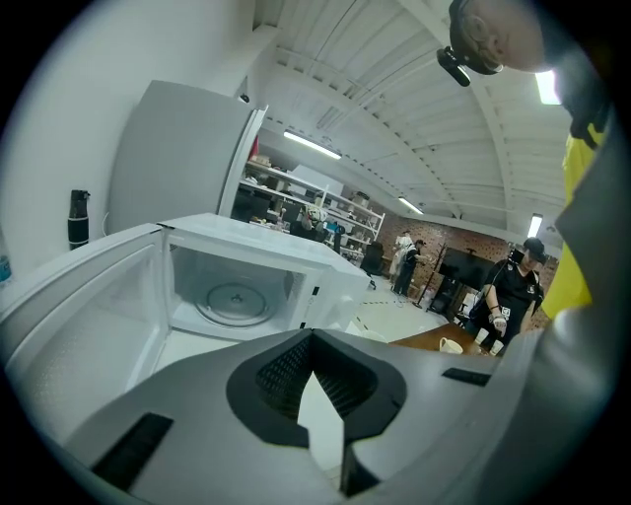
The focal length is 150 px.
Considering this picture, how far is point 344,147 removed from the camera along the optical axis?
9.462 feet

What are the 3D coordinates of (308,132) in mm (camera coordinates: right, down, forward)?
(-160, -2599, 2707)

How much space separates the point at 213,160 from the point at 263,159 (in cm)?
269.7

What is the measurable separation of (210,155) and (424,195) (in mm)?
4840

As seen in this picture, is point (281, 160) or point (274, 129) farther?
point (281, 160)

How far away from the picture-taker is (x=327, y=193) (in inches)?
130.59

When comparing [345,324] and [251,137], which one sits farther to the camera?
[251,137]

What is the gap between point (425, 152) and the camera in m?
1.937

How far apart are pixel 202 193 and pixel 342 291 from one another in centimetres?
61.2

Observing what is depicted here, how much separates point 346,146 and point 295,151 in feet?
3.997

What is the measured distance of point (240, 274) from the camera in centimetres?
50.7

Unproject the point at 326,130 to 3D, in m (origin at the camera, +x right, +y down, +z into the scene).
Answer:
(0.224, -2.420, 2.462)

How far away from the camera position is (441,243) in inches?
149.34

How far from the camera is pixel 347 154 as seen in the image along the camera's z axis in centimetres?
316.4

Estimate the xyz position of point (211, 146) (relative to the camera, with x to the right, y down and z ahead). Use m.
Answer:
(-0.399, -0.408, 0.430)

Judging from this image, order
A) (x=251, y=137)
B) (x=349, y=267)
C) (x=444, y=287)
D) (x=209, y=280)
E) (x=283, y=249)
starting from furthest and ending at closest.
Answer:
1. (x=444, y=287)
2. (x=251, y=137)
3. (x=209, y=280)
4. (x=349, y=267)
5. (x=283, y=249)

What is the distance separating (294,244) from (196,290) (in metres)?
0.317

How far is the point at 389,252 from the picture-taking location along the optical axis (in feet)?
17.094

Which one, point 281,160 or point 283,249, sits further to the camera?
point 281,160

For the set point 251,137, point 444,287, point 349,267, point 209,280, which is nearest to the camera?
point 349,267

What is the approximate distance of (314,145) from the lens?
240.0 centimetres

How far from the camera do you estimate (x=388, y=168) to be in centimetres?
304.3

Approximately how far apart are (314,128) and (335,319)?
135.63 inches
